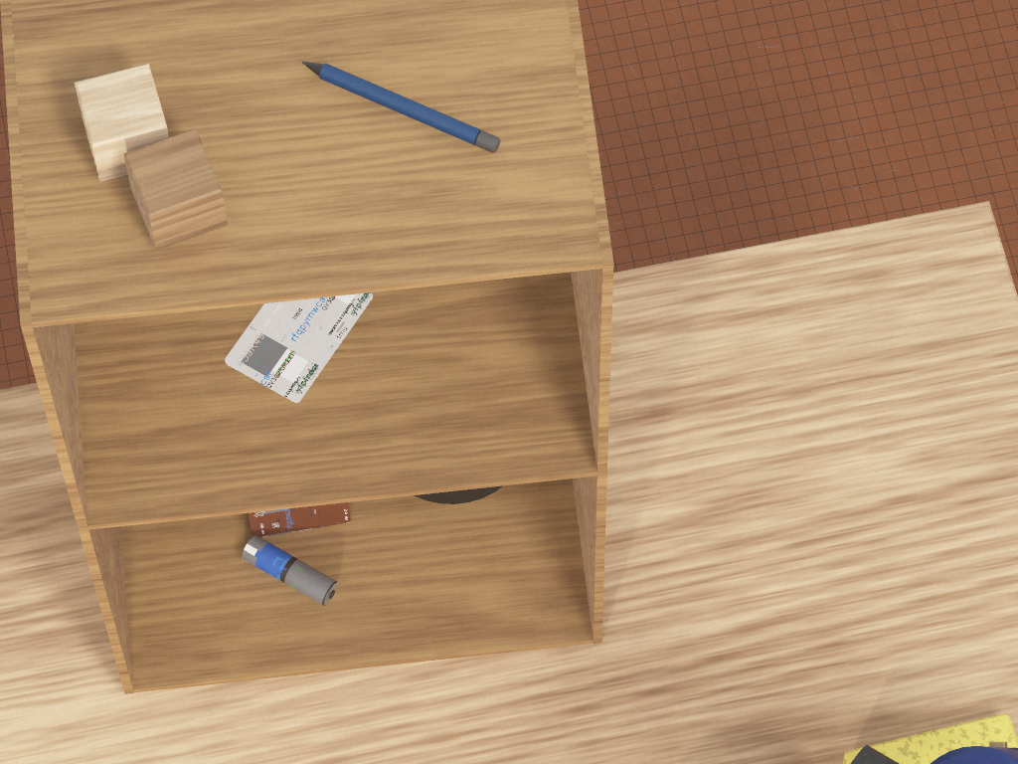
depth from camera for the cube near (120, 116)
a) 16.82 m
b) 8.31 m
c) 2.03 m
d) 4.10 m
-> c
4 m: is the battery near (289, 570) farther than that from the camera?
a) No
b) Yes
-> a
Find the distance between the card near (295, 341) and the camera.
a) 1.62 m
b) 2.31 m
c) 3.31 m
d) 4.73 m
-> b
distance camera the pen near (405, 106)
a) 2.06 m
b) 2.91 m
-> a
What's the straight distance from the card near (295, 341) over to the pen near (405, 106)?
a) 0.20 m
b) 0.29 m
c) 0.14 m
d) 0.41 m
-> b
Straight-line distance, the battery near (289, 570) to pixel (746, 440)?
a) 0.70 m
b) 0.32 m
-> b
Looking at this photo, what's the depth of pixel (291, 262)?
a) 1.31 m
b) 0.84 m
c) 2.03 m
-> c
